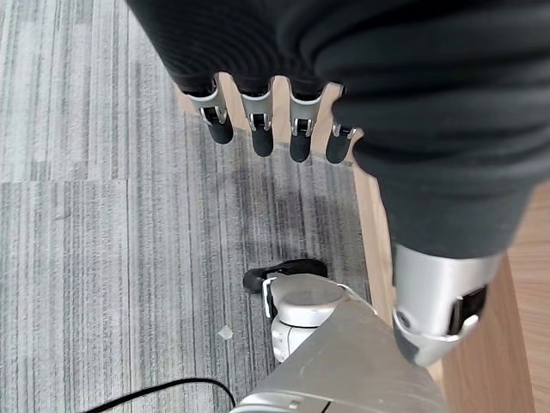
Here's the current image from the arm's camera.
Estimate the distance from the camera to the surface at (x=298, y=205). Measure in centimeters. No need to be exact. 63 cm
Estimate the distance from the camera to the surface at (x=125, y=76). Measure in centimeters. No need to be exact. 59 cm
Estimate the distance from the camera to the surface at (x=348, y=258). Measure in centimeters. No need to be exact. 64 cm
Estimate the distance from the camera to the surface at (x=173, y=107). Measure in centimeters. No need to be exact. 61 cm
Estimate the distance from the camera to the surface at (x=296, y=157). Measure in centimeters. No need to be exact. 20 cm
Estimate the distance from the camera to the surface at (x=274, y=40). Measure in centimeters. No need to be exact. 7 cm
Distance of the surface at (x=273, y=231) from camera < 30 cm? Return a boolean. False
